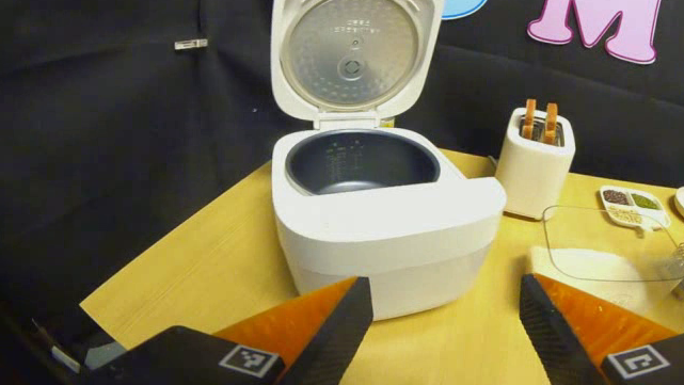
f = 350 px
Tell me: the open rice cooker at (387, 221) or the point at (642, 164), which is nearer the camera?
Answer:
open rice cooker at (387, 221)
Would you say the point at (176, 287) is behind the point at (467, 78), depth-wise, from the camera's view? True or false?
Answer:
false
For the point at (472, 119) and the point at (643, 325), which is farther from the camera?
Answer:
point at (472, 119)
